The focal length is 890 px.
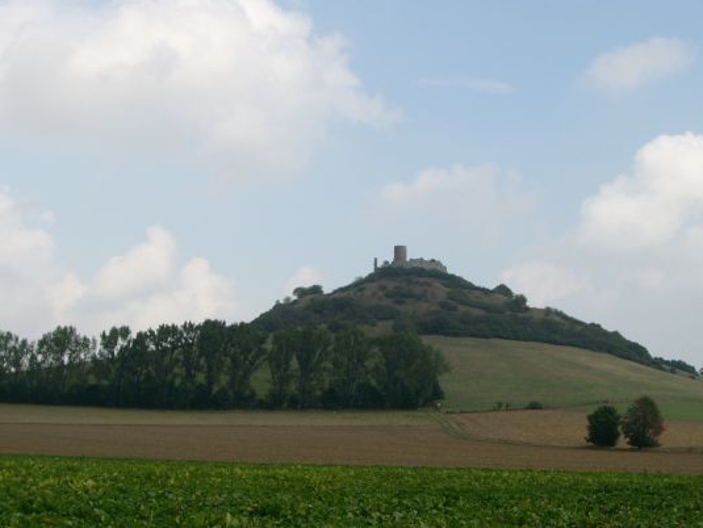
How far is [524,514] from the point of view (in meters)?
19.8

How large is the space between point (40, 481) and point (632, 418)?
59708 millimetres

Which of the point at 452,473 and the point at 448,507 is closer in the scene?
the point at 448,507

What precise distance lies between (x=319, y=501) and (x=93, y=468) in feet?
44.3

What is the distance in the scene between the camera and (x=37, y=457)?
146 feet

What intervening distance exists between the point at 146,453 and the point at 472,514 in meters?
42.2

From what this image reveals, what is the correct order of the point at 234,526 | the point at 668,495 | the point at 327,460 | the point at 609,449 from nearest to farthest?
the point at 234,526 < the point at 668,495 < the point at 327,460 < the point at 609,449

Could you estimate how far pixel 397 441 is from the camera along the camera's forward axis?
74876mm

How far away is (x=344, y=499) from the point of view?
22162 millimetres

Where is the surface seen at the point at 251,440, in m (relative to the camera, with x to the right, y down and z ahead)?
(-8.14, 14.50, 73.37)

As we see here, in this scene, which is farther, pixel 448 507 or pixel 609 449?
pixel 609 449

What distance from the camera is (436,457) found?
58570 millimetres

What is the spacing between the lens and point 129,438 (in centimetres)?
7401

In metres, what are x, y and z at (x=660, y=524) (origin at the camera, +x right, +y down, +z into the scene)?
(6.53, 5.52, 18.48)

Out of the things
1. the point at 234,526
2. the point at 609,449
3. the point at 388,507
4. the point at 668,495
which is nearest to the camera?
the point at 234,526

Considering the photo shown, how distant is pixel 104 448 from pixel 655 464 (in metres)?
37.0

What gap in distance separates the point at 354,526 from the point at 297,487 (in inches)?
308

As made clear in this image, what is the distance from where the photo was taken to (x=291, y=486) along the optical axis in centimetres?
2536

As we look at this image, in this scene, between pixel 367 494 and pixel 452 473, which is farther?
pixel 452 473

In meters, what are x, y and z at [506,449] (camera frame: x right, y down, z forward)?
(12.02, 14.42, 68.32)

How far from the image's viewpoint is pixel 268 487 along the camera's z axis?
2476cm

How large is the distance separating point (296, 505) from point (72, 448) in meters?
46.1

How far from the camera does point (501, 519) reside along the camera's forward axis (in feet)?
62.4
